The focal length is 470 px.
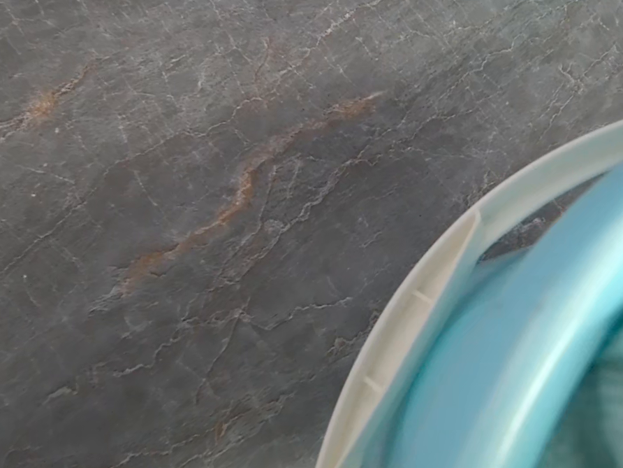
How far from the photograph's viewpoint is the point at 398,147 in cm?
28.0

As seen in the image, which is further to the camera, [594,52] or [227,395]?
[594,52]

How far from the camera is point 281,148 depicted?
0.918 ft

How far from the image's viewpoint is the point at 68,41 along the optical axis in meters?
0.29

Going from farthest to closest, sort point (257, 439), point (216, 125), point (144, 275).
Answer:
point (216, 125) → point (144, 275) → point (257, 439)

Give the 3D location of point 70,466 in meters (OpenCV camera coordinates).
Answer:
(-0.107, 0.100, 0.241)

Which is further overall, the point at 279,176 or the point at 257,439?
the point at 279,176

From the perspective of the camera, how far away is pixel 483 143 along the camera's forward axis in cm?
28.1

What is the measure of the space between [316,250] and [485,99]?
0.14 meters

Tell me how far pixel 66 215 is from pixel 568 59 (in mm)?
316

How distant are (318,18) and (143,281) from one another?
0.584 feet

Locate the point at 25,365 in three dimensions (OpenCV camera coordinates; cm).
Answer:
(-13.1, 5.8, 25.3)

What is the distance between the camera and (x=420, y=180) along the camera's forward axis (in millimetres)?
275

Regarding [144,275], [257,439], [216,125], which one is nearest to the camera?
[257,439]

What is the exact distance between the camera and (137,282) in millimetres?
261

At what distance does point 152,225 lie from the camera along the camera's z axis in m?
0.27

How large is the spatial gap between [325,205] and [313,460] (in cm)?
12.6

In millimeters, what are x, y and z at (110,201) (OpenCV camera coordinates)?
(-101, -16, 272)

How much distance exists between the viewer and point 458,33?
0.30m

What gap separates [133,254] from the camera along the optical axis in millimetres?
265

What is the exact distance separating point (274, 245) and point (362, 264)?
0.05 metres

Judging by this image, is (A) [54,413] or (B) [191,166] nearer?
(A) [54,413]

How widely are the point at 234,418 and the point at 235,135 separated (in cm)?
14.3
